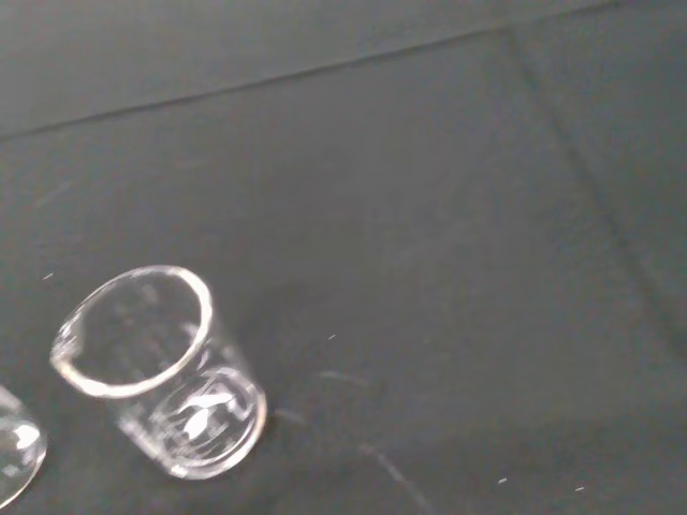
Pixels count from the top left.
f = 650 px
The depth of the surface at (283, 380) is 36.7 centimeters.
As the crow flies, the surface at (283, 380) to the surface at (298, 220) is 12.2 centimeters.
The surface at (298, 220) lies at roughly 44.5 centimeters from the camera.
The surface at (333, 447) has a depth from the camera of 33.6 centimeters.
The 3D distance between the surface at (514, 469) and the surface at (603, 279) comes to 12.5 centimeters.
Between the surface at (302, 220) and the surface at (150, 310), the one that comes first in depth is the surface at (150, 310).
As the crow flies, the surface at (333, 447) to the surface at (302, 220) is 16.5 centimeters.
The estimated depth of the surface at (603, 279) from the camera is 37.2 centimeters.
